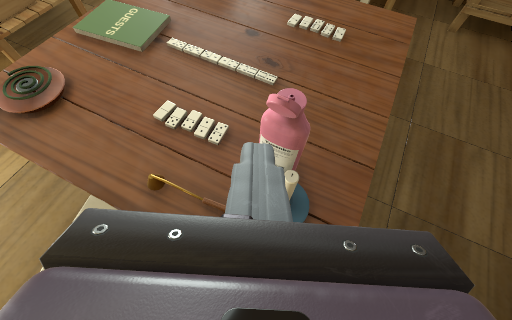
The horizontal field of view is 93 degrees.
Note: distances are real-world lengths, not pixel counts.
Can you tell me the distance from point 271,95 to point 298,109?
34 millimetres

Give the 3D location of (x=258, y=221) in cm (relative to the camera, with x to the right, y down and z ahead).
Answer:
(0.1, 1.9, 7.7)

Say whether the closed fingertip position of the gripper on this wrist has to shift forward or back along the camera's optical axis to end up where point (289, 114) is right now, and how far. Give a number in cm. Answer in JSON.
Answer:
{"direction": "forward", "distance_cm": 12.2}

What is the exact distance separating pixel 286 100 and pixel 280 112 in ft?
0.108

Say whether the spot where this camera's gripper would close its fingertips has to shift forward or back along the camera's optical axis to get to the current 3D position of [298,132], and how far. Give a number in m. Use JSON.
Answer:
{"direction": "forward", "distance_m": 0.179}

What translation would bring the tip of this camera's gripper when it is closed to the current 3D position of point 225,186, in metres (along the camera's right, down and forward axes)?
(-0.059, 0.053, 0.300)

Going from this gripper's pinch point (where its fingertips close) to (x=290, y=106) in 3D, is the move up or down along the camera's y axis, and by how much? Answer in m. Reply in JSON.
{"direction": "up", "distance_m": 0.056}

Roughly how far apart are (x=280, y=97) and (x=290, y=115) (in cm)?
3.2

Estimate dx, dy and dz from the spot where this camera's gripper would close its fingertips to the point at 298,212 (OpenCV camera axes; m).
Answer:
(0.075, 0.096, 0.270)

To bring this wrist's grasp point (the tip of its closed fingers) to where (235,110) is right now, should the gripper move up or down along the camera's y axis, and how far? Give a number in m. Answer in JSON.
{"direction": "up", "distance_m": 0.110}

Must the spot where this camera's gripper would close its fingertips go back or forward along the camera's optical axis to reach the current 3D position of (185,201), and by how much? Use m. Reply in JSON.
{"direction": "forward", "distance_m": 0.284}

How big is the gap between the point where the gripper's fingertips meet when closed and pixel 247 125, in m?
0.378

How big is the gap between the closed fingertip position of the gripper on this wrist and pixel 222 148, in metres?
0.348

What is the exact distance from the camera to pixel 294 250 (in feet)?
0.222

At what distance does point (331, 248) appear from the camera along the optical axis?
0.228 ft

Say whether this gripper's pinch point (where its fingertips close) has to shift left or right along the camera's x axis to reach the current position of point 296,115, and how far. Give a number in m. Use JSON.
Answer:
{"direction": "right", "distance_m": 0.046}

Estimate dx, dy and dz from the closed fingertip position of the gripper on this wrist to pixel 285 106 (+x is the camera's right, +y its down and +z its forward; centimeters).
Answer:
(3.2, -5.6, 10.3)

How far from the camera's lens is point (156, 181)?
0.444 m

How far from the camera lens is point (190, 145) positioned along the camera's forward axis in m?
0.506

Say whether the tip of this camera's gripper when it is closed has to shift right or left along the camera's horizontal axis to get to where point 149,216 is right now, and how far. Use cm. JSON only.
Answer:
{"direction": "left", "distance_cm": 3.3}
